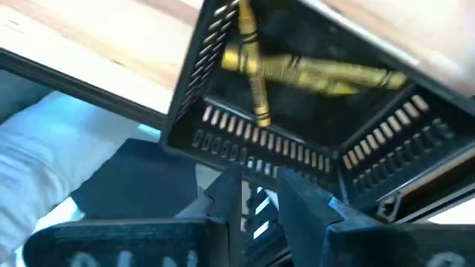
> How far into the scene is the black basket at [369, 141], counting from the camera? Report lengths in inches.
Maybe 7.5 inches.
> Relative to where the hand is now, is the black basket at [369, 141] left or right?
For the black basket at [369, 141], it's right.
